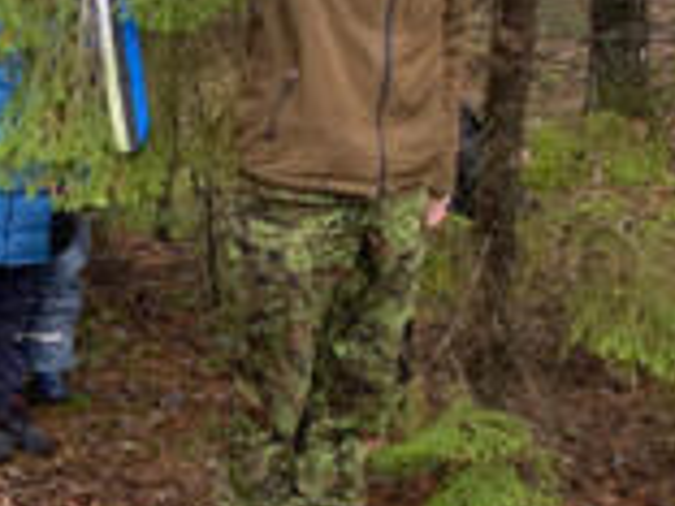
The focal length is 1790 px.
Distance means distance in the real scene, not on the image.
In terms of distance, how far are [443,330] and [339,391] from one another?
1.19 metres

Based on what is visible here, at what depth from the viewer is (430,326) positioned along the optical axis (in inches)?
250

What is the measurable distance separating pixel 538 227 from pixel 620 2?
6.94ft

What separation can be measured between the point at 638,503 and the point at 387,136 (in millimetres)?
2116

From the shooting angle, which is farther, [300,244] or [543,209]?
[543,209]

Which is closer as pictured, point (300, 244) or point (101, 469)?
point (300, 244)

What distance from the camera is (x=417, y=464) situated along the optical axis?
608 centimetres

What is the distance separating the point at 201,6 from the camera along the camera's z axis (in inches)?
225

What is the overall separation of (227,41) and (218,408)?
1.73 meters

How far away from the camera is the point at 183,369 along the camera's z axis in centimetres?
759

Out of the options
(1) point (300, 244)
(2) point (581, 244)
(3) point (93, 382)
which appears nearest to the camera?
(1) point (300, 244)

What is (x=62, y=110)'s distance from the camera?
5700mm

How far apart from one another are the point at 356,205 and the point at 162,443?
2.12m

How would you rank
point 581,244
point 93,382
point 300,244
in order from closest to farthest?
point 300,244, point 581,244, point 93,382

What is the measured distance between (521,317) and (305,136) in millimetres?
1866

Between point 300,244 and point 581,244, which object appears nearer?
point 300,244

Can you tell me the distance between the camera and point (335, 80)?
475cm

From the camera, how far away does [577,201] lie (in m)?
6.31

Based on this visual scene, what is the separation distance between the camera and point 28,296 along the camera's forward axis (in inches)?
254

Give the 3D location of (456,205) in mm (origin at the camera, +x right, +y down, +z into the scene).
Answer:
(390, -161, 6358)

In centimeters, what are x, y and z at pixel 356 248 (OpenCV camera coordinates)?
(5, -1, 499)

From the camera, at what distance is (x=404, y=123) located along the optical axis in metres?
4.90

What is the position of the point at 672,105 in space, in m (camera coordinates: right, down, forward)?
(1.19, -0.54, 7.00)
